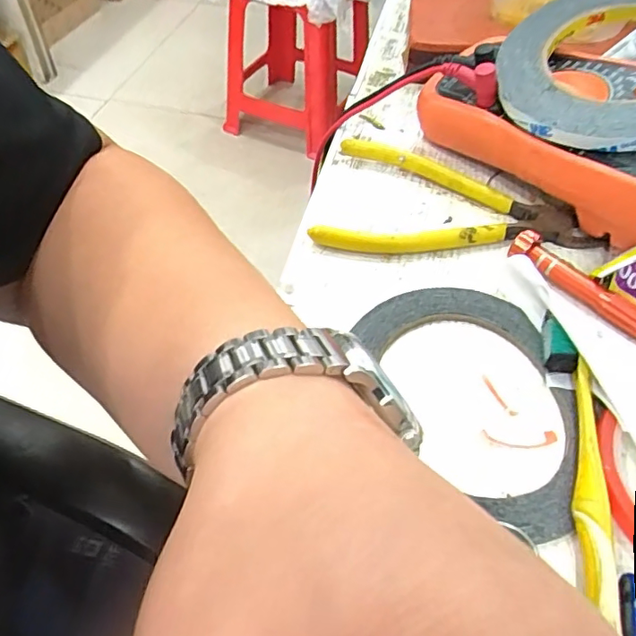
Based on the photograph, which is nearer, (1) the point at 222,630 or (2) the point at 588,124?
(1) the point at 222,630

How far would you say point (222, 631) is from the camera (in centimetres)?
8.4

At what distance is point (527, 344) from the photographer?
0.822ft

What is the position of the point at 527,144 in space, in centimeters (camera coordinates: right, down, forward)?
(10.9, -9.0, 28.9)

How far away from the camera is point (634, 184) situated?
248 millimetres

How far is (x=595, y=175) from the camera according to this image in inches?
10.28

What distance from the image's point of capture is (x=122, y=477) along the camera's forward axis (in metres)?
0.328

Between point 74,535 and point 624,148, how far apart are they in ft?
1.282

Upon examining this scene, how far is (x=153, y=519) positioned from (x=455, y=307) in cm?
20.9

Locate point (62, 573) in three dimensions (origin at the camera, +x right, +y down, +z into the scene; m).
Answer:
(-0.156, 0.156, 0.338)

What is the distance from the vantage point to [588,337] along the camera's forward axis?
9.00 inches

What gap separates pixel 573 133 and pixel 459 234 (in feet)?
0.233

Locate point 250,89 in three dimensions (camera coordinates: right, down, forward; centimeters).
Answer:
(-24.8, -83.9, 203.2)

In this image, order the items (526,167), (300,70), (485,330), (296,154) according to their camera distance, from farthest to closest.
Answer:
(300,70) > (296,154) > (526,167) > (485,330)

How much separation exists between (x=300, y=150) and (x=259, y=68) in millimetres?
461

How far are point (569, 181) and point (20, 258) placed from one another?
268 mm

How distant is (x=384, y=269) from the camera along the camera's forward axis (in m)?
0.285

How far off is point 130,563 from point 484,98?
14.24 inches

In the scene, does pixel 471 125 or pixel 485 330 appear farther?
pixel 471 125

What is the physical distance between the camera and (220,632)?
0.277 ft

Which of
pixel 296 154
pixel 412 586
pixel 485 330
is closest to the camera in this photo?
pixel 412 586

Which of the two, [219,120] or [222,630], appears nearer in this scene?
[222,630]

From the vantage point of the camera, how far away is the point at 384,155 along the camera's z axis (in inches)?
13.06
